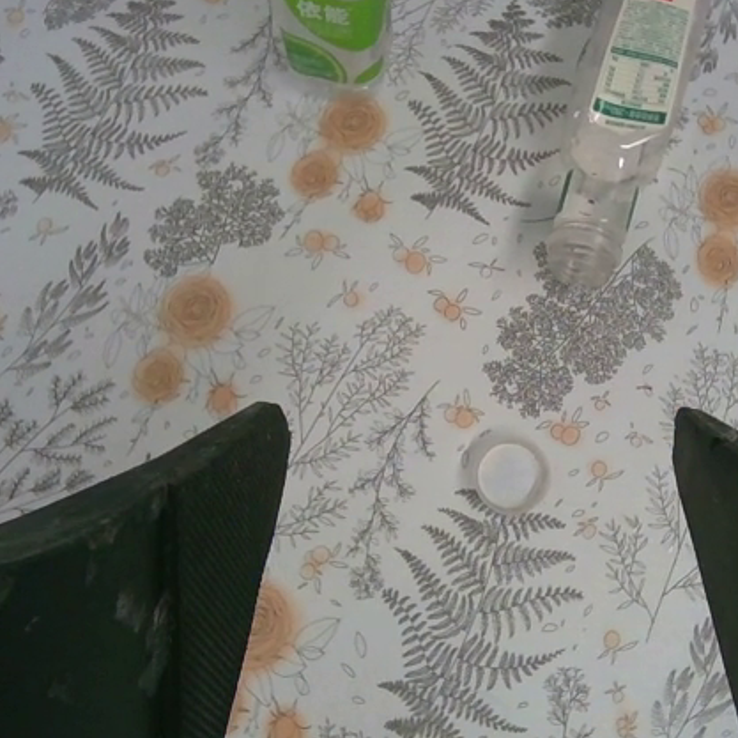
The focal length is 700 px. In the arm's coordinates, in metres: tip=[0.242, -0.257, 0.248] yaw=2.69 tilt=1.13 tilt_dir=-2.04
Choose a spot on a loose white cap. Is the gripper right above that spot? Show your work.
Loose white cap: at (505, 469)
Going straight down, the gripper lands at: (462, 479)
Offset right in the image ≈ 0.024 m
Offset up in the image ≈ 0.006 m
Image right, in the arm's axes = (cos(yaw), sin(yaw)) = (cos(2.69), sin(2.69)) = (-0.900, 0.436)
Image up, in the arm's axes = (-sin(yaw), cos(yaw)) = (-0.436, -0.900)
Move = offset right × image right + offset up × image up = 0.024 × (-0.900, 0.436) + 0.006 × (-0.436, -0.900) = (-0.024, 0.005) m
Goal = tip + move = (0.242, -0.257) + (-0.024, 0.005) = (0.218, -0.252) m
Distance to move = √((-0.024)² + 0.005²) = 0.025 m
Lined up (within 0.02 m)? 0.025 ≥ 0.02, so no
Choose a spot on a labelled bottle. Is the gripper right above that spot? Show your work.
Labelled bottle: at (629, 84)
Going straight down, the gripper lands at: (462, 479)
Offset right in the image ≈ 0.089 m
Offset up in the image ≈ 0.210 m
Image right, in the arm's axes = (cos(yaw), sin(yaw)) = (cos(2.69), sin(2.69)) = (-0.900, 0.436)
Image up, in the arm's axes = (-sin(yaw), cos(yaw)) = (-0.436, -0.900)
Move = offset right × image right + offset up × image up = 0.089 × (-0.900, 0.436) + 0.210 × (-0.436, -0.900) = (-0.172, -0.150) m
Goal = tip + move = (0.242, -0.257) + (-0.172, -0.150) = (0.070, -0.407) m
Distance to move = √((-0.172)² + (-0.150)²) = 0.228 m
Lined up (within 0.02 m)? 0.228 ≥ 0.02, so no
